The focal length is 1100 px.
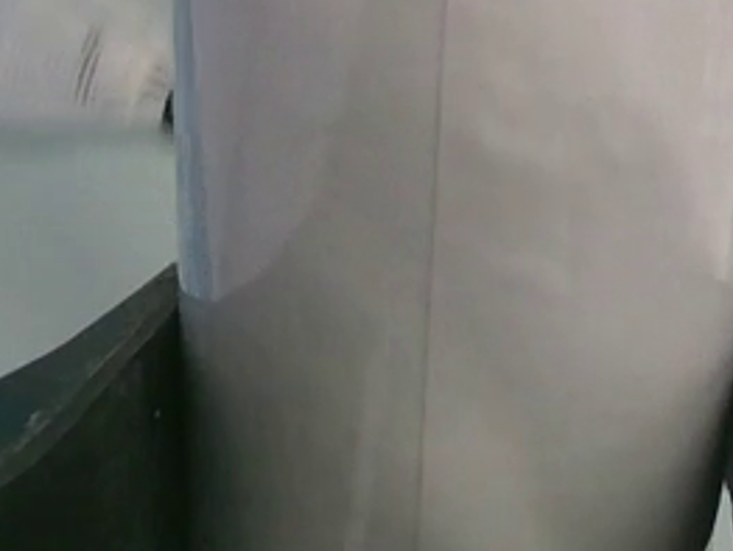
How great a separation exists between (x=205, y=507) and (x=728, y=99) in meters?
0.073

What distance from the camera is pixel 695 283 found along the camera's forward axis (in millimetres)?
104

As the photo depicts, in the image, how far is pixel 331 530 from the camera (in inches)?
4.47

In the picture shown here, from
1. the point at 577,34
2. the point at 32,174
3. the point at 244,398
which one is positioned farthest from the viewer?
the point at 32,174

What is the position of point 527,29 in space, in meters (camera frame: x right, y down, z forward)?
(0.013, -0.020, 0.086)

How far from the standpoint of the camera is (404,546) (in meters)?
0.111

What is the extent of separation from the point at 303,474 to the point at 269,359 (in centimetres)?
1.2

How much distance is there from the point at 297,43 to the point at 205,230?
2.5 cm

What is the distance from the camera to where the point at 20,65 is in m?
0.377

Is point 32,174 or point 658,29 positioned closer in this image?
point 658,29

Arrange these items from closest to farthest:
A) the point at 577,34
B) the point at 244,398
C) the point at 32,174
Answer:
the point at 577,34, the point at 244,398, the point at 32,174

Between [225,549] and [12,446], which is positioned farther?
[225,549]

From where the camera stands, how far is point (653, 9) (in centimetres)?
8.8

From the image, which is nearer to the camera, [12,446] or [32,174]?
[12,446]

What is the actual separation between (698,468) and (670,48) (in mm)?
48

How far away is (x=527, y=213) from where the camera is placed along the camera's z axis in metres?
0.094

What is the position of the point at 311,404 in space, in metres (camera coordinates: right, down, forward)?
(-0.005, 0.012, 0.107)

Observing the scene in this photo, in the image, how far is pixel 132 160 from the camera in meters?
0.393

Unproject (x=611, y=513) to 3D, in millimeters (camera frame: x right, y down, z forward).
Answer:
(25, 24, 111)

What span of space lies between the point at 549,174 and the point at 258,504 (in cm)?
4.9

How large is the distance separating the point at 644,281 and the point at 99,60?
12.20 inches

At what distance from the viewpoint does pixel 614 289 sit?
0.324 feet

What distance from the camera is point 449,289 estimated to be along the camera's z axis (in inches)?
3.82
